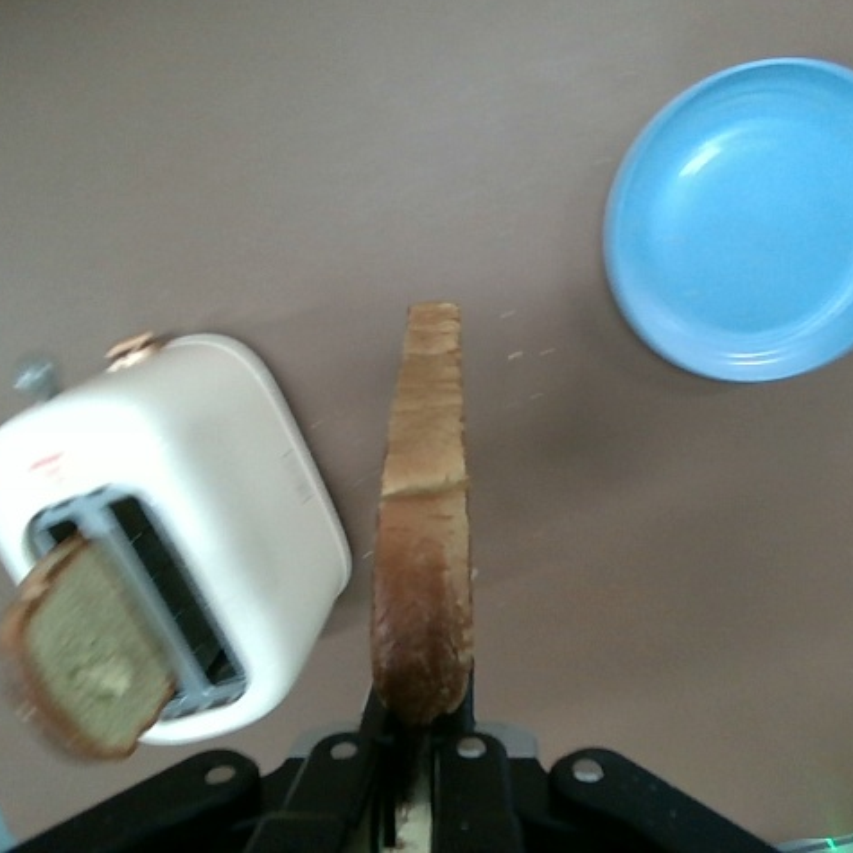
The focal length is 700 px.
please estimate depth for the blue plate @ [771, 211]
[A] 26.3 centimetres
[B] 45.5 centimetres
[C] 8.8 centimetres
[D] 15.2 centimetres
[B]
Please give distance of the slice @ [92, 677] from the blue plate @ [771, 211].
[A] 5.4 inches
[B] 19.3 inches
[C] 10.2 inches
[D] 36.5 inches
[B]
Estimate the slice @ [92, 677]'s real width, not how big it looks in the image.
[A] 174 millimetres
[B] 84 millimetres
[B]
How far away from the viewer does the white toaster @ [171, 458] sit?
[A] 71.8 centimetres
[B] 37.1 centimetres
[B]
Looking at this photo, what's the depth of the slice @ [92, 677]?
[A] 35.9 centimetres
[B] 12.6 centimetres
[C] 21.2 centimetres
[A]
